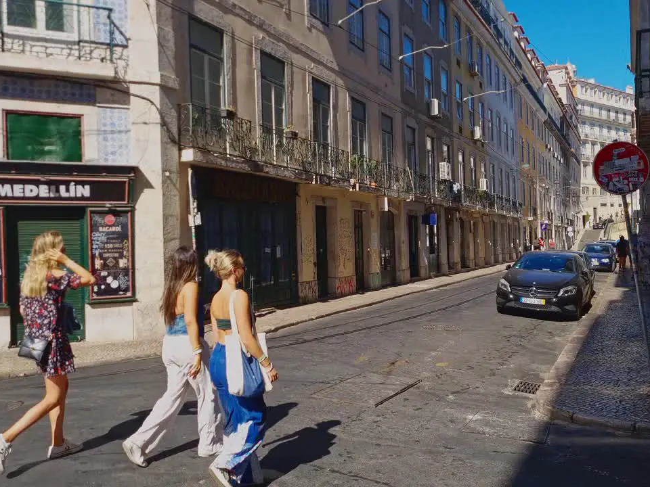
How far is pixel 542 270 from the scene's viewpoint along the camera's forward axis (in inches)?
577

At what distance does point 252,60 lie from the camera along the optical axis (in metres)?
16.1

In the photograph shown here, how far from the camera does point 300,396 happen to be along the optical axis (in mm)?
7313

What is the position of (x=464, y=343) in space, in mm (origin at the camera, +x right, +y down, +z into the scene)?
(2396, 1722, 10900)

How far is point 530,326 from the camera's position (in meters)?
13.1

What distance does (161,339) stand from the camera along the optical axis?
12432 mm

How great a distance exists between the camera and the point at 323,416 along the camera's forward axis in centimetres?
647

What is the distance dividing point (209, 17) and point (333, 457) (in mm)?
12021

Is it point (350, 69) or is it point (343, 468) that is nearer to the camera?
point (343, 468)

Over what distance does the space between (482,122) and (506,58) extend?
962 centimetres

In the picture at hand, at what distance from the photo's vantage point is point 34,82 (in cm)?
1212

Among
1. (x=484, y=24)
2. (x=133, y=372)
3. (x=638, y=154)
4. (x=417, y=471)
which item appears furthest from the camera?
(x=484, y=24)

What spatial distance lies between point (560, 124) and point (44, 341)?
7497 cm

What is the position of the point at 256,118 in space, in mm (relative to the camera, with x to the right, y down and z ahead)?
(-1738, -3163, 16180)

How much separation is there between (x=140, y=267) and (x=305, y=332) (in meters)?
3.56

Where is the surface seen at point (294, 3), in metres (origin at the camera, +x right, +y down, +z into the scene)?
(-0.86, -6.85, 18.23)

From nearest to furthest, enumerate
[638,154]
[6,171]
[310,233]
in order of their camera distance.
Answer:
[638,154] < [6,171] < [310,233]

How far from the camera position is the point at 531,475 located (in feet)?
15.7

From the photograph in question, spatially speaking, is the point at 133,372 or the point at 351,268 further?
the point at 351,268

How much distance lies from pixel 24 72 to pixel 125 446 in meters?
9.36

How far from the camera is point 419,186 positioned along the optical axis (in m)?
26.8

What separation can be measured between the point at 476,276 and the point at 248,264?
15761 millimetres

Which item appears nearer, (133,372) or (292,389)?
(292,389)
